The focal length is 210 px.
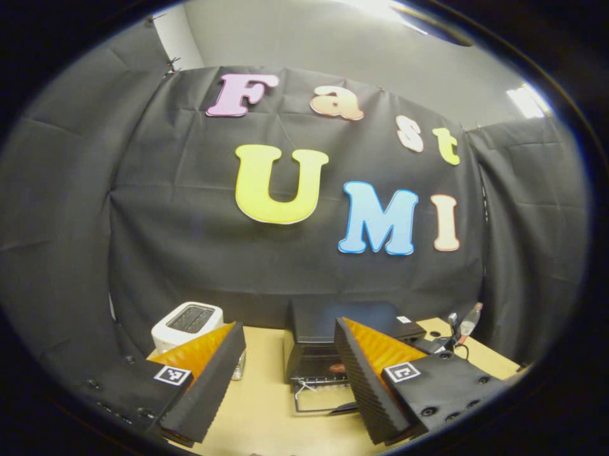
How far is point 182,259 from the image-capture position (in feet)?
2.016

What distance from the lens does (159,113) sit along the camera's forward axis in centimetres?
56.6

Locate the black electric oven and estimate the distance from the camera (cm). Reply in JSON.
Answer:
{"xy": [318, 322], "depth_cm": 47.3}

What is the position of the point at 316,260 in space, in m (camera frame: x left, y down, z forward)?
(-0.045, 0.137, 0.745)

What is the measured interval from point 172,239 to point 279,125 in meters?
0.648

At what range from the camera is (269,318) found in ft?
2.328

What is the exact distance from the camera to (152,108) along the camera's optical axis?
0.547m

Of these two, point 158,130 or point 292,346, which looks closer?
point 292,346

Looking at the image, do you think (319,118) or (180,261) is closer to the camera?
(180,261)

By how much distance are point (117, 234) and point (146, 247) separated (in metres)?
0.152

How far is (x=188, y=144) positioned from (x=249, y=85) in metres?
0.444

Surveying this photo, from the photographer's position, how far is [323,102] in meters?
0.757

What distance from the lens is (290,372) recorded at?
1.201ft

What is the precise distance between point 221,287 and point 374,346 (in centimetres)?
67.6

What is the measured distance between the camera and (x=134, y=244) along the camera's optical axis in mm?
554

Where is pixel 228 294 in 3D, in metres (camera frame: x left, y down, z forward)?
(0.272, 0.275, 0.666)

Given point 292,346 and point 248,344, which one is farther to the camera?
point 248,344

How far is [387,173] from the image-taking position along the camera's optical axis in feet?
2.655

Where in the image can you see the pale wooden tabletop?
(265, 392)
